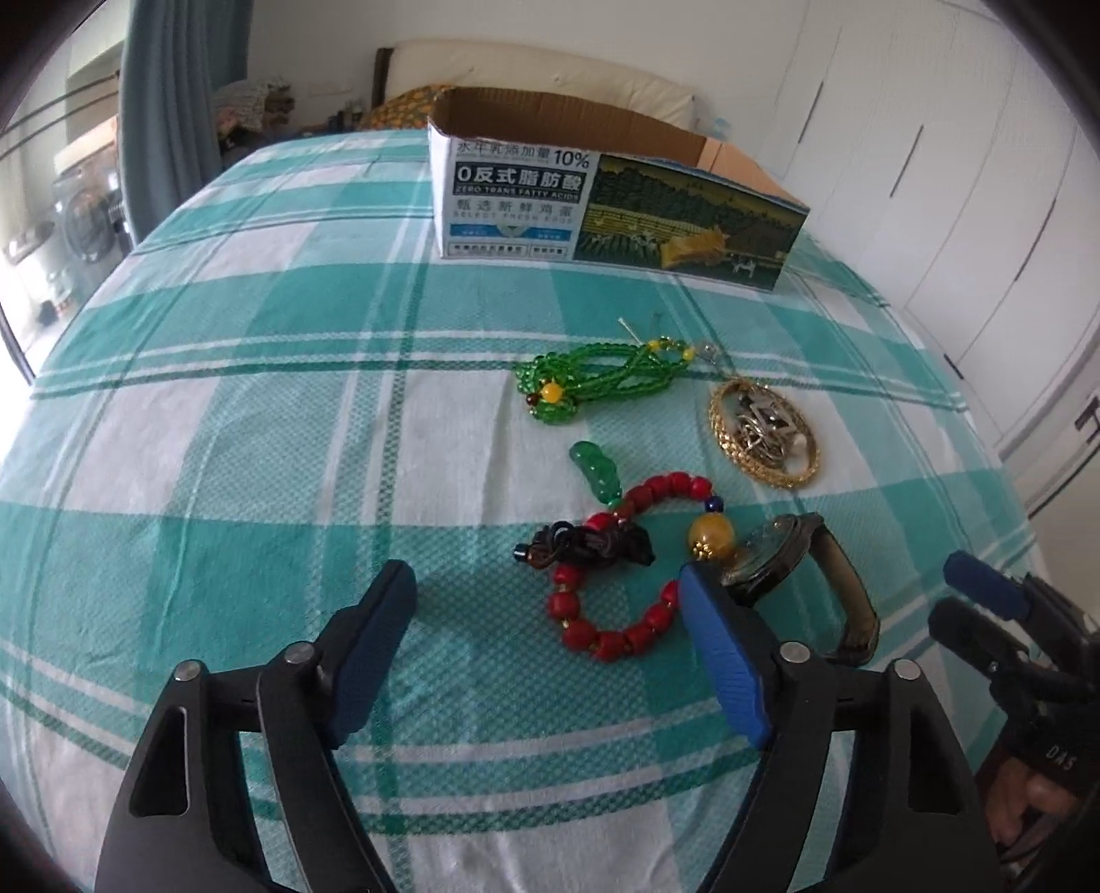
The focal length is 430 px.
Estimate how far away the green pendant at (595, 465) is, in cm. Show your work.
Real size ≈ 2.7 cm
Edge pixels: (580, 441), (618, 501)
Size in the image = √((618 - 580)² + (501 - 441)²) = 71 px
Distance = focal length × real size / size in the image = 430 × 2.7 / 71 = 16.4 cm
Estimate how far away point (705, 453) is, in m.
0.178
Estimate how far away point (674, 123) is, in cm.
179.4
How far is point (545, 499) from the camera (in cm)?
15.0
